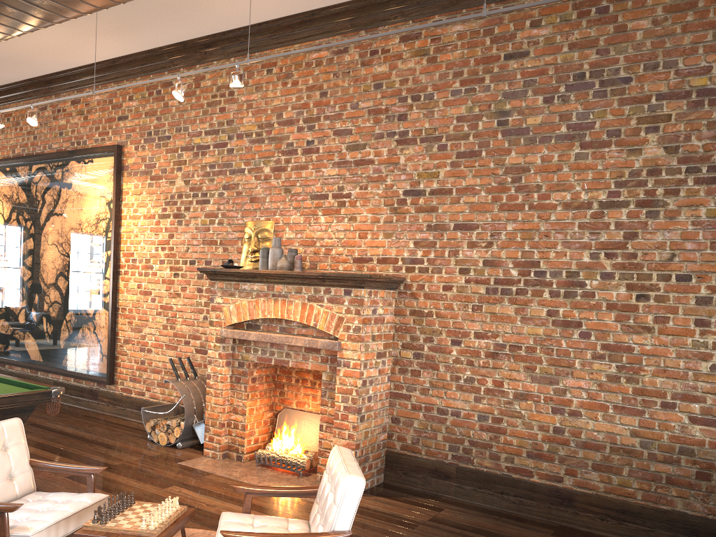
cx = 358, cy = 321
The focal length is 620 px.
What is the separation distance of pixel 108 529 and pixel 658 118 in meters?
4.47

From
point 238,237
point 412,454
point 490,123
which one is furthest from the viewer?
point 238,237

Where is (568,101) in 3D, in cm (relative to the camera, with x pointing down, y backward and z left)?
(-171, -483, -164)

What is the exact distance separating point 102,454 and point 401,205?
380 centimetres

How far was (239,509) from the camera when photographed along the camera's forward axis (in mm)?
4850

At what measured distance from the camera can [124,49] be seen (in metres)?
7.18

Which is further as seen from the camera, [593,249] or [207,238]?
[207,238]

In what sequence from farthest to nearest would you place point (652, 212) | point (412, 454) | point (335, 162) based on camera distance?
1. point (335, 162)
2. point (412, 454)
3. point (652, 212)

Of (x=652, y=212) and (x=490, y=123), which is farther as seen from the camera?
(x=490, y=123)

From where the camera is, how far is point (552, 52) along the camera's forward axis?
489 centimetres

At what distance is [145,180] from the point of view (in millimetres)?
7506

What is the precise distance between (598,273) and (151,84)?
5644 millimetres

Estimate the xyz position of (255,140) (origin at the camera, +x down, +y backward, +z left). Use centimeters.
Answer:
(-192, -655, 108)

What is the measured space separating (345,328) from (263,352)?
40.7 inches

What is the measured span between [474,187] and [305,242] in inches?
72.1

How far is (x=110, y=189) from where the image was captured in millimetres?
7794

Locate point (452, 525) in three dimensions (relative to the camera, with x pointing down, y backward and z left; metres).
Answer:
(1.56, -4.76, -0.73)

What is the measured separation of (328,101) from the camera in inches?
238

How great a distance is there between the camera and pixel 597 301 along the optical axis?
474 centimetres

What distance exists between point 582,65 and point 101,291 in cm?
612

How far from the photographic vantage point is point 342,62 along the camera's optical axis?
19.5ft

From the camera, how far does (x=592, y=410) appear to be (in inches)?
188

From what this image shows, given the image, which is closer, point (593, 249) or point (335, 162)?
point (593, 249)
